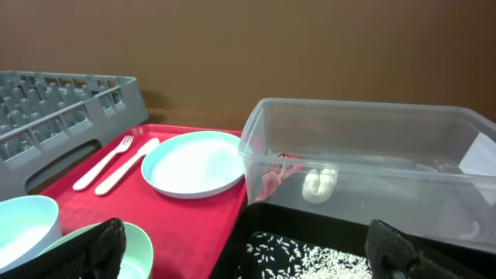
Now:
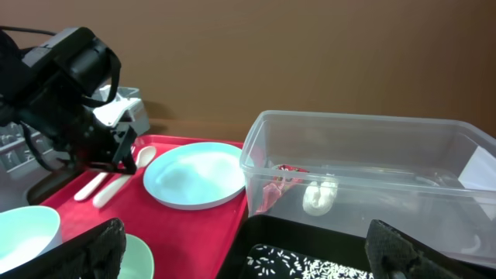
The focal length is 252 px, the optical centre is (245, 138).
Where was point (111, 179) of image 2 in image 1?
[109, 169]
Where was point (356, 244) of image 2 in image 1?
[356, 230]
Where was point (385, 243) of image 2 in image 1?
on the gripper
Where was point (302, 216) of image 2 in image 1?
[302, 204]
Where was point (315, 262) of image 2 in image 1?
[315, 249]
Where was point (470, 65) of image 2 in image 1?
[473, 51]
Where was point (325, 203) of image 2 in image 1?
[324, 190]
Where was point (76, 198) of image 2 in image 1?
[75, 187]
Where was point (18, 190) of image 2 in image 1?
[17, 179]
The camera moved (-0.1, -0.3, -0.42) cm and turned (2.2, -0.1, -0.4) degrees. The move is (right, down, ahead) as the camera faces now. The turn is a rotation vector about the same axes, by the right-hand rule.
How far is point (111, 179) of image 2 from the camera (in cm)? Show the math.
In image 1: (109, 169)
Lens distortion: small
With the camera's turn undone = (109, 169) rotated by (-2.2, 0.1, 0.4) degrees = (109, 178)
Parallax in x = 109 - 111 = -2 px, too small to triangulate
Depth by eye ~ 44.3 cm
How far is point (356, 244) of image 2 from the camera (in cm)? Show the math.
In image 1: (356, 230)
Lens distortion: small
With the camera's turn undone = (356, 230) rotated by (-2.2, 0.1, 0.4) degrees = (358, 242)
Parallax in x = 358 - 356 = 2 px, too small to triangulate
Depth by eye ~ 26.8 cm
